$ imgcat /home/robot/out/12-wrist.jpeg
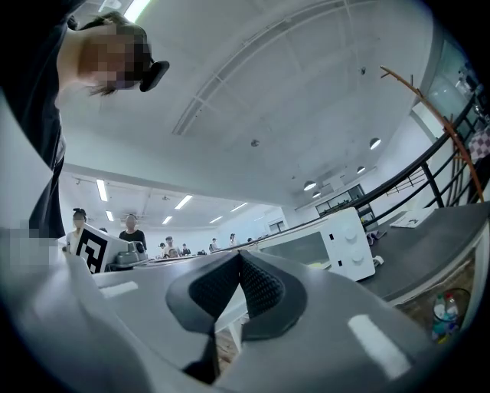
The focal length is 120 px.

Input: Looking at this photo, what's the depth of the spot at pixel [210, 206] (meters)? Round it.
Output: about 5.5 meters
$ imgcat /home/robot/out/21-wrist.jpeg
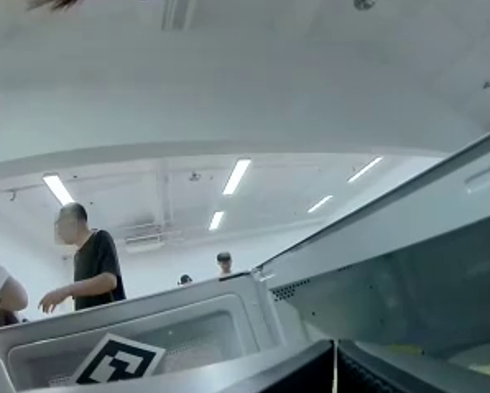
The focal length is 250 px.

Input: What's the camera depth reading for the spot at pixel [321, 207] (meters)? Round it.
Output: about 6.4 meters
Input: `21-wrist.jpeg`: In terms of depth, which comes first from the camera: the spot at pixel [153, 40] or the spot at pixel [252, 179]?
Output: the spot at pixel [153, 40]
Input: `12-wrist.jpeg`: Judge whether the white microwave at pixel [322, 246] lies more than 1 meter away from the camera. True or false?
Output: false
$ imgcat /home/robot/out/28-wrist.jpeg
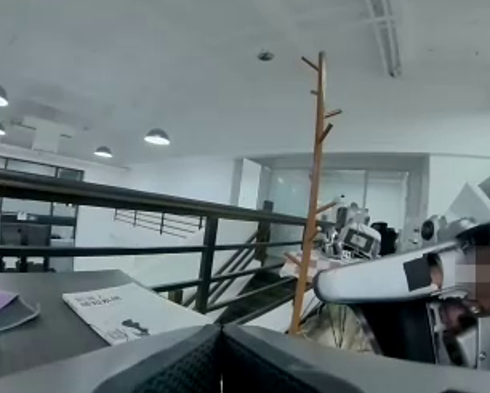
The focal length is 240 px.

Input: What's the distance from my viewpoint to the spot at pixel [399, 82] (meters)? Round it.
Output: about 3.4 meters
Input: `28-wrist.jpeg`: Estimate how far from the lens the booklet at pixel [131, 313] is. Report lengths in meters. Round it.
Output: about 0.4 meters
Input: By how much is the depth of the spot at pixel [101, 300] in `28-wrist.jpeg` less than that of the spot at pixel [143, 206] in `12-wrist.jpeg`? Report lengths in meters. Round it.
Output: 3.8 meters
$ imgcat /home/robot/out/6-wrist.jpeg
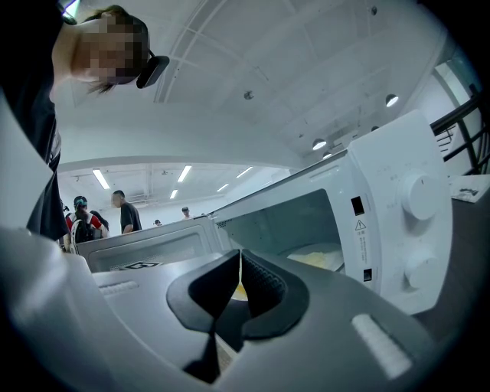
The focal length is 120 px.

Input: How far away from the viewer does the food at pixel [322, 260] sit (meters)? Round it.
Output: about 0.2 meters
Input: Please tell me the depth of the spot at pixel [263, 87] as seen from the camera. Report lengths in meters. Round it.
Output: about 2.2 meters
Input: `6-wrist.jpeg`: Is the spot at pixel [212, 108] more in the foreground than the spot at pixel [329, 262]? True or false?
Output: false
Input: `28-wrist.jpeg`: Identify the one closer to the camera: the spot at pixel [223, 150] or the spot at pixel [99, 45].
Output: the spot at pixel [99, 45]
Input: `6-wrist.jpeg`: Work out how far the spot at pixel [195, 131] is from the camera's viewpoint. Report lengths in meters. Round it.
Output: about 2.1 meters
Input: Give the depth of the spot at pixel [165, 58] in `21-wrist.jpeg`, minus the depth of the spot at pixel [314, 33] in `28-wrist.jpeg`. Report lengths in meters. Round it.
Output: -0.8 meters
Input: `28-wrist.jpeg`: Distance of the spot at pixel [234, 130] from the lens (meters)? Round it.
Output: about 4.7 meters
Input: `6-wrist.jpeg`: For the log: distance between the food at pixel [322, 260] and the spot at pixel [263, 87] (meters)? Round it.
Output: about 3.4 meters
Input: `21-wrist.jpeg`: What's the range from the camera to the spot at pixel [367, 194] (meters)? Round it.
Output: about 5.7 meters
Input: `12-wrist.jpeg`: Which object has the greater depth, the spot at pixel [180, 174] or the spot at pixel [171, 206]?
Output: the spot at pixel [171, 206]
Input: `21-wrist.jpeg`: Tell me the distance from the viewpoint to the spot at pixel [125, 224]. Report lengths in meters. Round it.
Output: about 6.2 meters
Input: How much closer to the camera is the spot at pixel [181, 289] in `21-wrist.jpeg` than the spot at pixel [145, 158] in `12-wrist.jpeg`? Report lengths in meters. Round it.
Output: 1.3 meters
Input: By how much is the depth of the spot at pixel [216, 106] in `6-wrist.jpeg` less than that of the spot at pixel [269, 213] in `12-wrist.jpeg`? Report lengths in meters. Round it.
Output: 3.4 meters
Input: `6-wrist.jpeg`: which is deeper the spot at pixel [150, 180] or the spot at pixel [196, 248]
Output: the spot at pixel [150, 180]
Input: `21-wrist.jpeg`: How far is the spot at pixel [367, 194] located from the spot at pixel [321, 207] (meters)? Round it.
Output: about 1.3 meters
